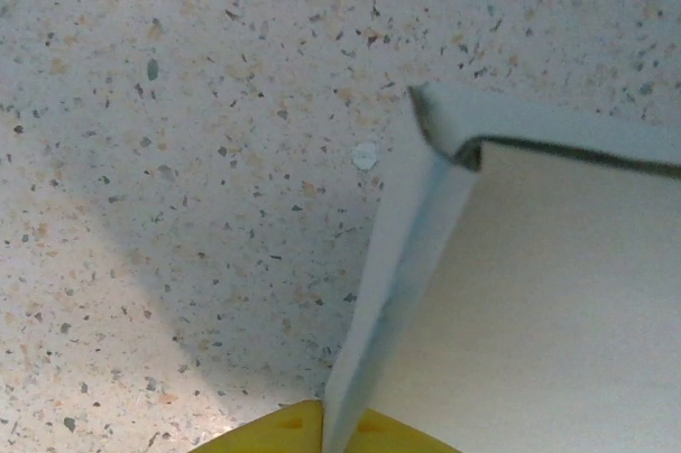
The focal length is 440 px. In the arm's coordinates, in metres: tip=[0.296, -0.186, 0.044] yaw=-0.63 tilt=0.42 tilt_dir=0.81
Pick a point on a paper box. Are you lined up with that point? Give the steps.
Paper box: pixel (546, 336)
Where the gripper would land: (322, 378)
Gap right in the picture ~ 0.059 m
Gap up in the picture ~ 0.014 m
Picture right, in the arm's axes = (cos(yaw), sin(yaw)) = (cos(-0.63), sin(-0.63)) = (0.808, -0.589)
Picture up, in the arm's axes = (-sin(yaw), cos(yaw)) = (0.589, 0.808)
Move = gap right * picture right + gap up * picture up = 0.059 * (0.808, -0.589) + 0.014 * (0.589, 0.808) = (0.056, -0.023) m
New position = tip + move = (0.296, -0.186) + (0.056, -0.023) = (0.352, -0.209) m
Distance to move = sqrt(0.056**2 + (-0.023)**2) = 0.061 m
Lined up (within 0.02 m)? 0.061 >= 0.02, so no
